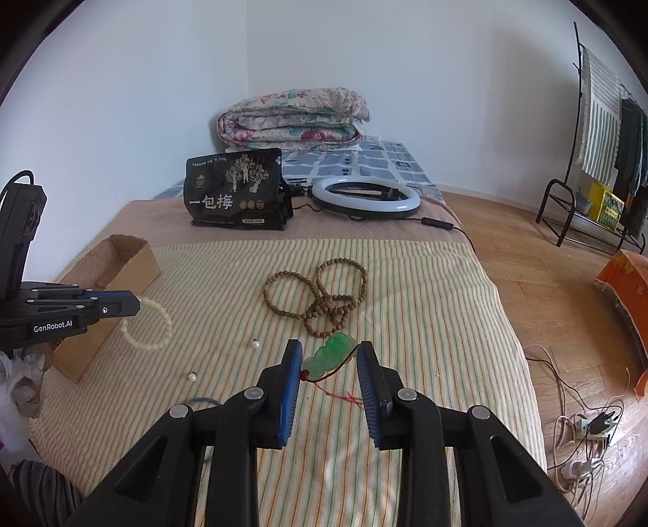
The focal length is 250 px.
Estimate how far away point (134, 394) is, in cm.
20.1
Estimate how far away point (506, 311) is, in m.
0.717
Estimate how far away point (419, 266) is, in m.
0.360
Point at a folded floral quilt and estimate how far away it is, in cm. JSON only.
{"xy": [294, 118], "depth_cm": 98.4}
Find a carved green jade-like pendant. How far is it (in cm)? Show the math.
Pixel: (330, 355)
Edge pixels: (318, 349), (337, 370)
Apparent size = sqrt((337 - 318)^2 + (370 - 349)^2) = 28 px
Real size ≈ 1.4 cm
Distance = focal length * real size / apparent size = 250 * 1.4 / 28 = 12.5 cm
